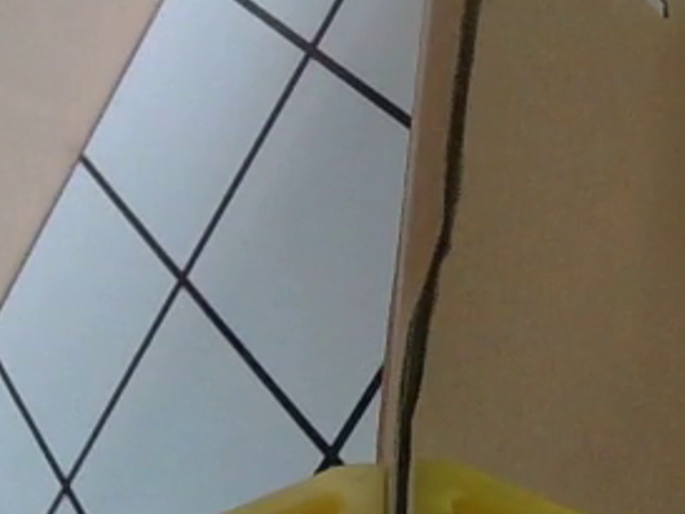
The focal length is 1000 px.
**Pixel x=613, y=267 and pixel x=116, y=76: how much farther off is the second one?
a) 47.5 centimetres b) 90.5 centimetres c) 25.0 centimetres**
c)

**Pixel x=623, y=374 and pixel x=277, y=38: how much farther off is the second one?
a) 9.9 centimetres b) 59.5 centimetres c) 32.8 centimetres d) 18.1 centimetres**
d)

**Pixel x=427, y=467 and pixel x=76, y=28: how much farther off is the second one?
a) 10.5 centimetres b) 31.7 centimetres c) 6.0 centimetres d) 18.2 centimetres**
b)

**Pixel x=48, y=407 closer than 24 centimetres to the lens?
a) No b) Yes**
a)

